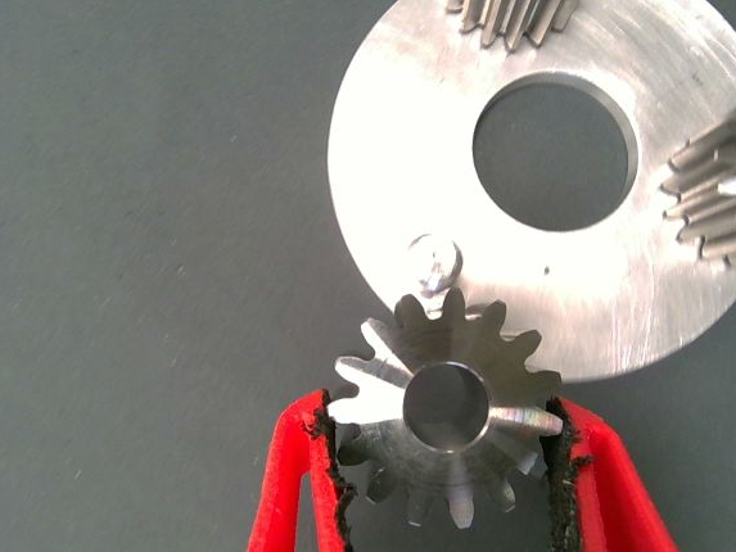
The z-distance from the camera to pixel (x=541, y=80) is 0.155 metres.
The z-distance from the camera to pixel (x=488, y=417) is 0.080 metres.
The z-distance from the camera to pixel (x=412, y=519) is 0.083 metres.
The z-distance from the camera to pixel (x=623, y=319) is 0.142 metres.
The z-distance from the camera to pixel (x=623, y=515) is 0.069 metres.
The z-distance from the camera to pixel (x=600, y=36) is 0.151 metres.
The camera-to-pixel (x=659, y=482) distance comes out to 0.142 metres.
